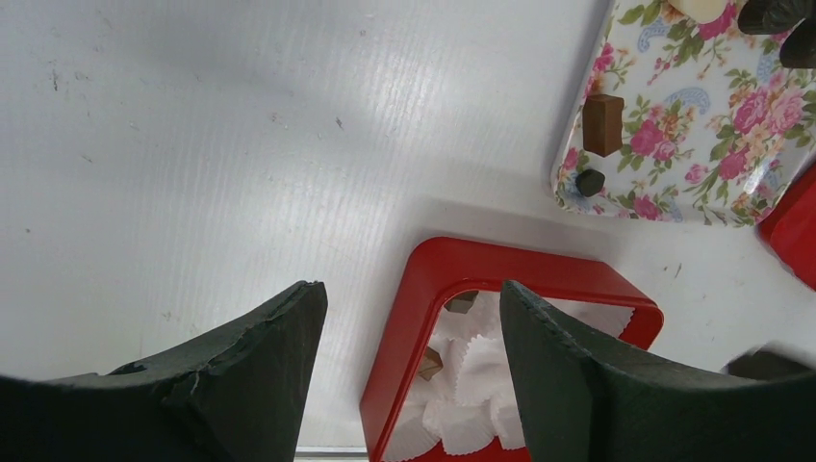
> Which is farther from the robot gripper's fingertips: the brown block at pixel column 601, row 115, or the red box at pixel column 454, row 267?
brown block
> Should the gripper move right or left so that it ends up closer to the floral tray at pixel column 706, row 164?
right
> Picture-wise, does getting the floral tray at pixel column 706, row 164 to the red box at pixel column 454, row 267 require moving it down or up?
down
